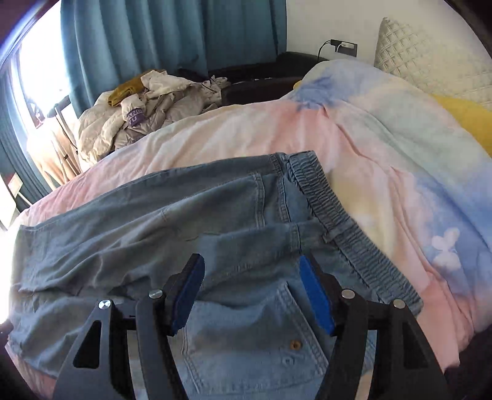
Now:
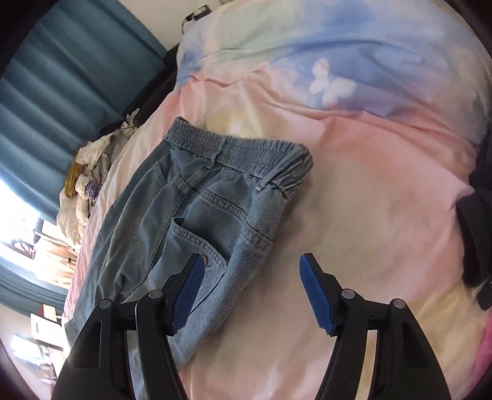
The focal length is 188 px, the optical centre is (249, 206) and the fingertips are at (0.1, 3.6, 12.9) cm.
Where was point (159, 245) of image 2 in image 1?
[225, 281]
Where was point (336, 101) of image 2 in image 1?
[441, 265]
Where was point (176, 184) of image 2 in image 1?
[289, 236]
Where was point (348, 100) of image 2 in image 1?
[448, 271]
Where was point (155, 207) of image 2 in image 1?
[246, 238]
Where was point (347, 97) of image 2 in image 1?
[449, 269]
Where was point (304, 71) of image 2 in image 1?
[439, 223]
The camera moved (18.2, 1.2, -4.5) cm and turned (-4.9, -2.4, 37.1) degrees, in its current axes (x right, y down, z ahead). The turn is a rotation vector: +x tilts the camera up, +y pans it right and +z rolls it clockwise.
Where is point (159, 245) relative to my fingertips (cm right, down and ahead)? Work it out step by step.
Same point in image 1: (225, 281)
Lens distortion: too large to triangulate
Depth ≈ 27.7 cm
Right of the camera ≈ -14.7 cm
Down from the camera ≈ 6.3 cm
Offset = (right, down, depth) − fingertips = (-14.7, 6.3, 27.7) − (0.1, 3.6, 12.9) = (-14.8, 2.7, 14.8) cm
Between the fingers? no
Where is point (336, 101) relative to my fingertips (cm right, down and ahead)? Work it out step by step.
Same point in image 1: (441, 265)
Lens distortion: too large to triangulate
Depth ≈ 19.1 cm
Right of the camera ≈ 10.9 cm
Down from the camera ≈ -13.2 cm
Offset = (right, down, depth) − fingertips = (10.9, -13.2, 19.1) − (0.1, 3.6, 12.9) = (10.8, -16.8, 6.2) cm
Between the fingers? no
